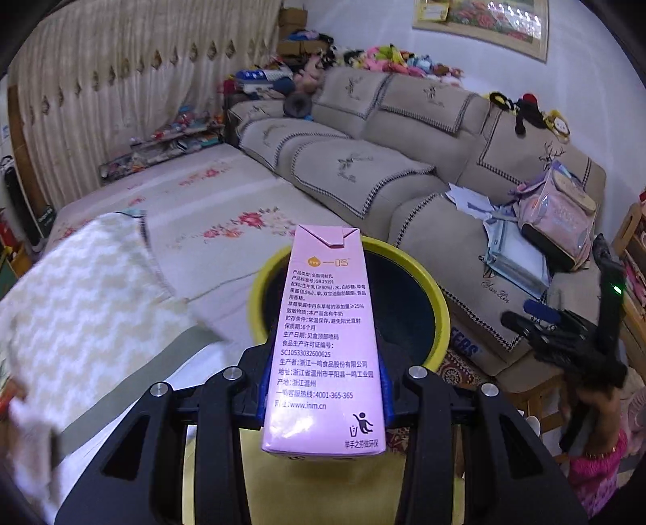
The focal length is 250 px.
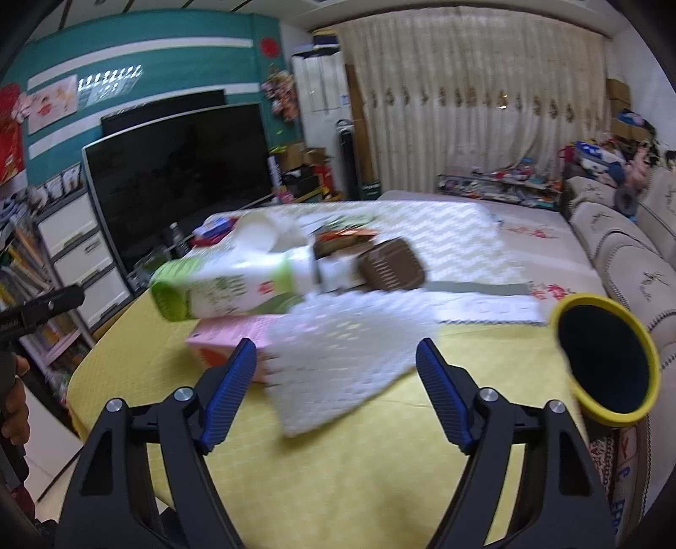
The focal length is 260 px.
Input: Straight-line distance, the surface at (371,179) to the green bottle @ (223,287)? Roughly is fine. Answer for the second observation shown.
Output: 280 cm.
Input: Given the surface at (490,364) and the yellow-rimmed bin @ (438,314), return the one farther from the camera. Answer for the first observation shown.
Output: The surface at (490,364).
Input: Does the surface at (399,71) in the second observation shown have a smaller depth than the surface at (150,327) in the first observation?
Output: No.
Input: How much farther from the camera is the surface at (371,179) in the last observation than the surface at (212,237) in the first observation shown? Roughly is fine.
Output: 169 cm.
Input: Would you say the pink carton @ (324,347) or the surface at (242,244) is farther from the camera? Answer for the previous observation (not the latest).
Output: The surface at (242,244).
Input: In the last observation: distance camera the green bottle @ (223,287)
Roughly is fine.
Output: 20 cm.
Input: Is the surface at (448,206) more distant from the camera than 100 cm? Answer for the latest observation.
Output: No.
